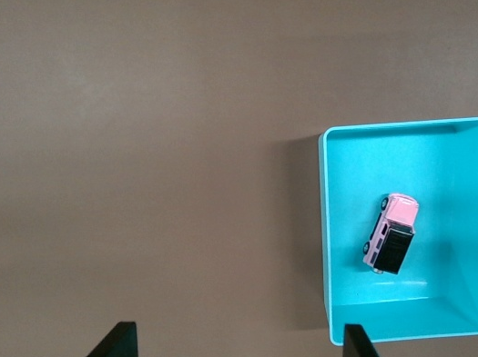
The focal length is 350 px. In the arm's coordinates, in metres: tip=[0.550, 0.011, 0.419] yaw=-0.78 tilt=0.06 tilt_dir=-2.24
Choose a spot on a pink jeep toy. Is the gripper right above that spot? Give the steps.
Pink jeep toy: pixel (385, 250)
Spot straight below the gripper: (256, 196)
Gap right in the image ≈ 0.199 m
Gap up in the image ≈ -0.079 m
Image right, in the arm's axes = (cos(yaw), sin(yaw)) = (cos(-0.78), sin(-0.78)) = (0.711, -0.703)
Image up, in the arm's axes = (-sin(yaw), cos(yaw)) = (0.703, 0.711)
Move = gap right × image right + gap up × image up = 0.199 × (0.711, -0.703) + (-0.079) × (0.703, 0.711) = (0.086, -0.196) m
Target = tip + move = (0.550, 0.011) + (0.086, -0.196) = (0.636, -0.185) m
Length of the move = √(0.086² + (-0.196)²) = 0.214 m
Lined up (within 0.02 m)? 0.214 ≥ 0.02, so no
